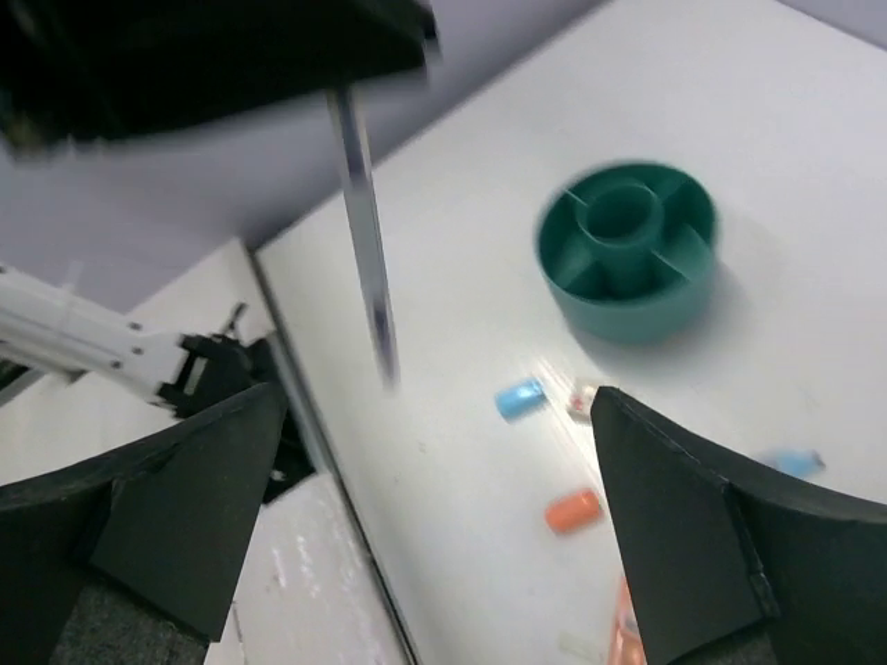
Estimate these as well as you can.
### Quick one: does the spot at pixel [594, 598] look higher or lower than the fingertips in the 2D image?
lower

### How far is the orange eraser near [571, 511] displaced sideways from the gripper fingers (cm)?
10.1 to the right

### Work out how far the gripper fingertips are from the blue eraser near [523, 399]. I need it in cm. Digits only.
36.7

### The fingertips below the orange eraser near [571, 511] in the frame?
no

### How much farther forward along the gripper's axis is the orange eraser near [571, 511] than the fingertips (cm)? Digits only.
9.2

